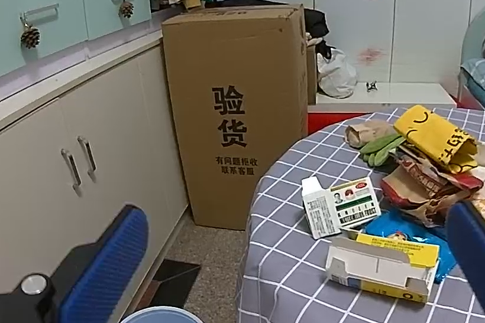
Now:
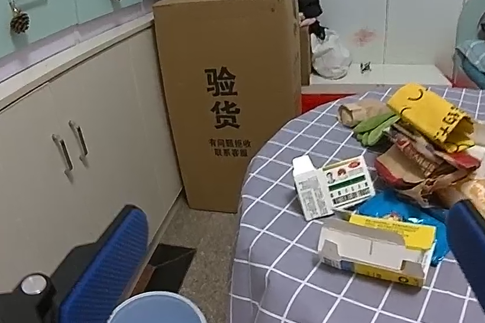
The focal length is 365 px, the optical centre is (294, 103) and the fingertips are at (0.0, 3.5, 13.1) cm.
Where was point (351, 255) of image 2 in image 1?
[357, 272]
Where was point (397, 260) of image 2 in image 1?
[402, 277]
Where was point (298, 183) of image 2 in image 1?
[307, 203]
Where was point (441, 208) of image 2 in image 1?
[445, 227]
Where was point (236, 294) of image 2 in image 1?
[245, 310]
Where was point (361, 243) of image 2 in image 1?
[367, 261]
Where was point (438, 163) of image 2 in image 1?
[442, 184]
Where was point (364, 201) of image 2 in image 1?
[370, 220]
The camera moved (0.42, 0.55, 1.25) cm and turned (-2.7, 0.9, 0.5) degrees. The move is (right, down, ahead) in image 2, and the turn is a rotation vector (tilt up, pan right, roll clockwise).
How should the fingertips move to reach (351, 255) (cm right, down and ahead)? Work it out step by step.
In image 1: (357, 272)
Lens distortion: too large to triangulate
Depth by eye ~ 28.0 cm
Right of the camera ~ 4.6 cm
Down from the camera ~ 12.5 cm
From the fingertips = (right, down, depth) - fingertips = (4.6, 12.5, 28.0) - (0.0, 3.5, 13.1) = (4.6, 9.0, 14.9) cm
Between the fingers? no
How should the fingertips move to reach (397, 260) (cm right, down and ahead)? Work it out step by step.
In image 1: (402, 277)
Lens distortion: too large to triangulate
Depth by eye ~ 26.3 cm
Right of the camera ~ 8.2 cm
Down from the camera ~ 12.4 cm
From the fingertips = (right, down, depth) - fingertips = (8.2, 12.4, 26.3) - (0.0, 3.5, 13.1) = (8.2, 8.9, 13.2) cm
Between the fingers? no
